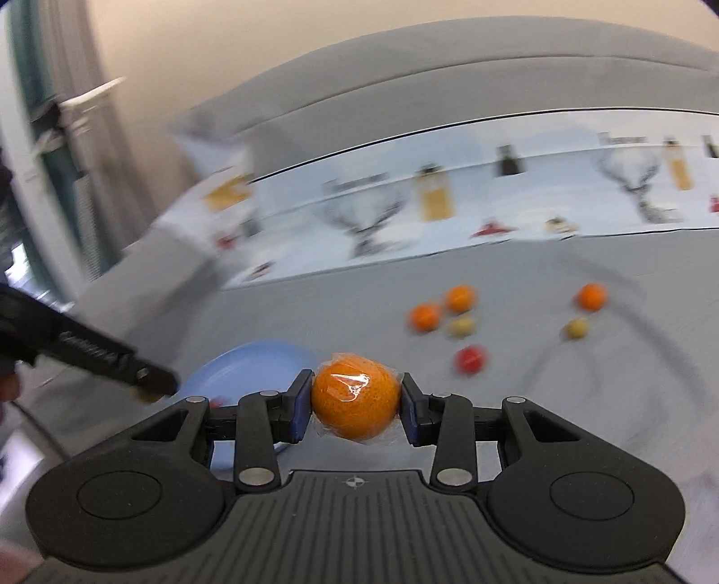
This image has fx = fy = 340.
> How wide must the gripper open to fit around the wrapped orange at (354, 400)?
About 32mm
